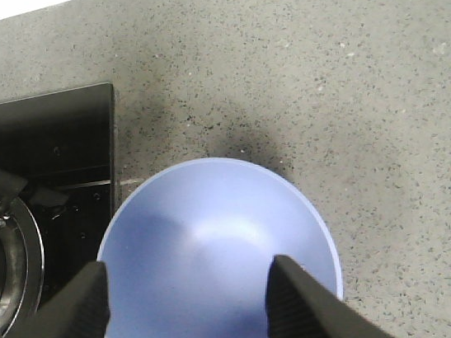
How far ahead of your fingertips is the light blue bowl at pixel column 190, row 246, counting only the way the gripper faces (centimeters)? 17.3
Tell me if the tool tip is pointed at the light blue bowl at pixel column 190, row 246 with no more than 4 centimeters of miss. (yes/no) No
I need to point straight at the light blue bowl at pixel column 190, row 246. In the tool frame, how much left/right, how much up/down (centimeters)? 0.2 to the right and 8.7 down
